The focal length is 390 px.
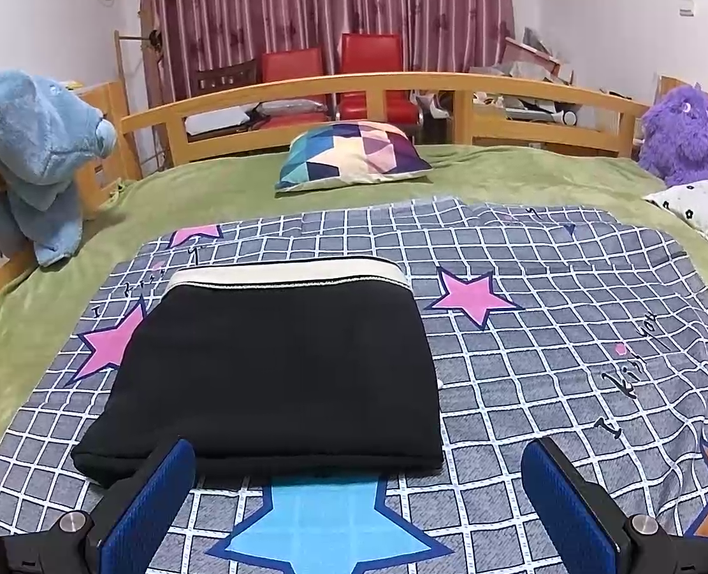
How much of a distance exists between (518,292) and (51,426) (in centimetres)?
62.0

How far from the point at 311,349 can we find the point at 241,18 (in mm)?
2508

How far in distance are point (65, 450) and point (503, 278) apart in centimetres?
59.8

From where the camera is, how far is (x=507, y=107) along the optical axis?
1860 millimetres

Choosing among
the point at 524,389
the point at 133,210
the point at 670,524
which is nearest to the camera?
the point at 670,524

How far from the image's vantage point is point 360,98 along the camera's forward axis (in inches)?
84.54

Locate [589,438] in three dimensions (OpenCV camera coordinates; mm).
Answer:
(218, 134, 294)

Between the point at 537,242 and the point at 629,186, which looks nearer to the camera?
the point at 537,242

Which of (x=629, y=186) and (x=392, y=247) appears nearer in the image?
(x=392, y=247)

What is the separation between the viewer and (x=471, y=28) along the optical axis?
82.80 inches

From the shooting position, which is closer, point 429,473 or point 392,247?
point 429,473

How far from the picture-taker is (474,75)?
1.07m

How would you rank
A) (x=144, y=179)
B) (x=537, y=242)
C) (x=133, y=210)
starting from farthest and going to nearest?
(x=144, y=179)
(x=133, y=210)
(x=537, y=242)

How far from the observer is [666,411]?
299mm

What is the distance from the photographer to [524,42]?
1887 mm

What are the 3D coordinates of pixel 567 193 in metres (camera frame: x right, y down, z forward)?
(0.533, -0.248, 0.869)

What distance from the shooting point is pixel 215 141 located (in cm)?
117.8

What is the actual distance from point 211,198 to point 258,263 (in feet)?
1.84

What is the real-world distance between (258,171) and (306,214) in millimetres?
392

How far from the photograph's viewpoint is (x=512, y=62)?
1964mm

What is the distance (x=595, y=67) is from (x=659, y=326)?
6.172 feet

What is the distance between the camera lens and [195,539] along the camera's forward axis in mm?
240

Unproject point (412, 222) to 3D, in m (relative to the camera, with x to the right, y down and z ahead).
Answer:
(0.103, -0.116, 0.688)
